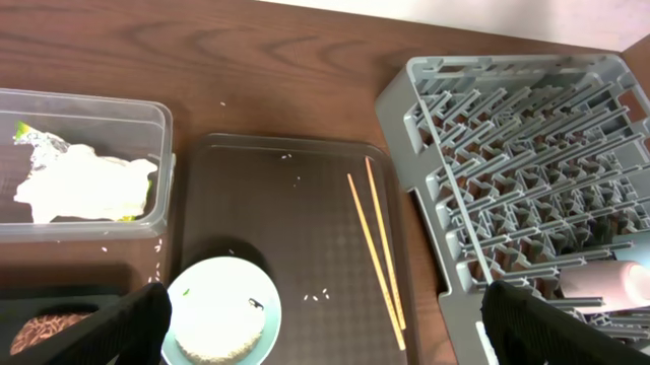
Question: Compute the depth of the black tray located at (20, 305) in camera coordinates. I need it in centimeters.
Answer: 32.1 cm

Question: Which side would I find the wrappers located at (82, 183) on relative to my fingers, left or right?
Answer: left

Question: lateral offset of the black tray located at (20, 305) from the gripper fingers, in centimeters?
Answer: left 30.1 cm

Question: Vertically, in the gripper's view, how far is the black tray located at (20, 305) from the jaws' center line, in centimeters?
Answer: down 17.8 cm

